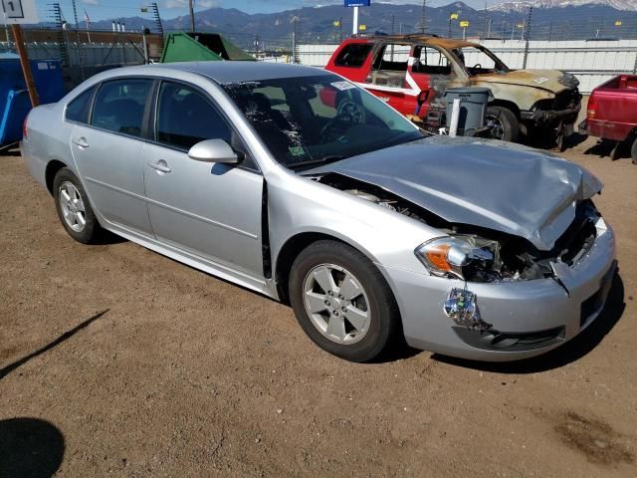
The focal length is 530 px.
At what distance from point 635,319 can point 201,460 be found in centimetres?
293

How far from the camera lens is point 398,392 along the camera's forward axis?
2891 millimetres

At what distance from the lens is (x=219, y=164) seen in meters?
3.37

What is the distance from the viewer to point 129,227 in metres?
4.30

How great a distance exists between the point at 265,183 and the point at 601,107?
267 inches

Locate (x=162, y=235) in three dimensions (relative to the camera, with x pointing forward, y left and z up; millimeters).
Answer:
(3977, 1162, 26)

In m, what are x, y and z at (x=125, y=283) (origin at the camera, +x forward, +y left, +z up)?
(4.22, 1.52, -0.35)

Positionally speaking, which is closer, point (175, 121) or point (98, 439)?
point (98, 439)

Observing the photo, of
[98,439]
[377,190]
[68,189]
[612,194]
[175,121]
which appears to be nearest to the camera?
[98,439]

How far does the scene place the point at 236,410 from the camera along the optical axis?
2.78m

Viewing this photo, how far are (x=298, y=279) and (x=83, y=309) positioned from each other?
1.73 m

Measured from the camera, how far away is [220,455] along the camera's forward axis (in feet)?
8.16

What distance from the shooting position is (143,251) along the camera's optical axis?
4.81 m

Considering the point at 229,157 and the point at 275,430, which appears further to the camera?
the point at 229,157

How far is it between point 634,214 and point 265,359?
461 cm

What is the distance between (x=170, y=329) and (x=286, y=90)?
6.01 feet

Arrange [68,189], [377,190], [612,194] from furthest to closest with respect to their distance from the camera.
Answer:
[612,194] > [68,189] > [377,190]

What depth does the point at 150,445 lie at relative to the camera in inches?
100

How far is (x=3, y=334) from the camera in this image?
3.53m

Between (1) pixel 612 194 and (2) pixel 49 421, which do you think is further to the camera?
(1) pixel 612 194

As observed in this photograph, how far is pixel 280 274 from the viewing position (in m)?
3.34

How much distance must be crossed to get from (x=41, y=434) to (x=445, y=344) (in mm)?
2069

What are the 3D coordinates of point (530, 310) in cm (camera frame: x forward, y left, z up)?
(259, -103, -35)
